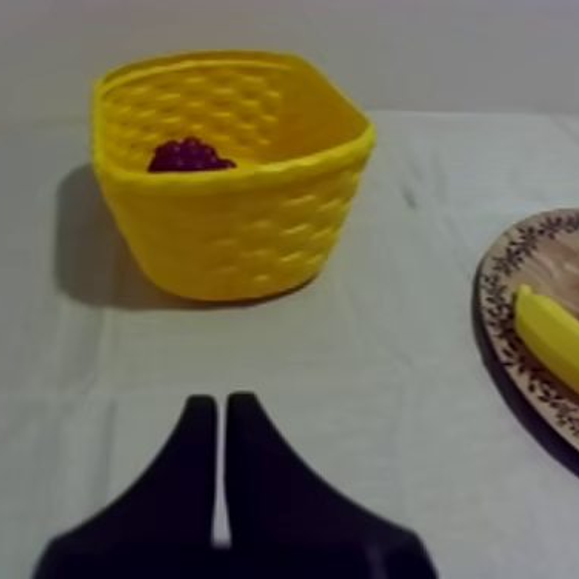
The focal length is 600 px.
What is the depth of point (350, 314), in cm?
40.9
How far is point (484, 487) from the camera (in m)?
0.29
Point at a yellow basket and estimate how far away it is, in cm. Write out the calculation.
Pixel: (231, 230)
Opposite edges: (97, 175), (359, 175)
Apparent span = 359 - 97 = 262 px
Actual span: about 16.7 cm
Depth = focal length * actual span / apparent span = 600 * 16.7 / 262 = 38.2 cm
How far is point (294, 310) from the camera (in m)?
0.42
